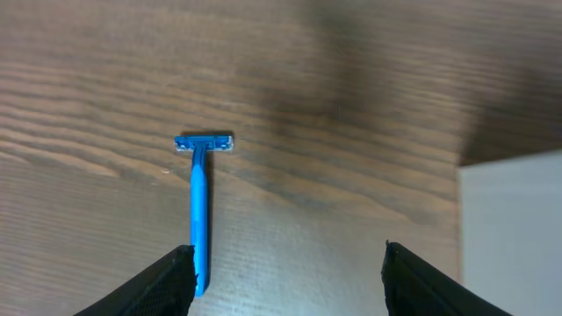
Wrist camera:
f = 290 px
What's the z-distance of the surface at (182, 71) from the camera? 22.7 centimetres
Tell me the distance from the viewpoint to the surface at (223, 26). 23.0 centimetres
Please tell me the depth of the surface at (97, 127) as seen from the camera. 22.5 centimetres
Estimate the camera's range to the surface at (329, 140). 21.3 centimetres
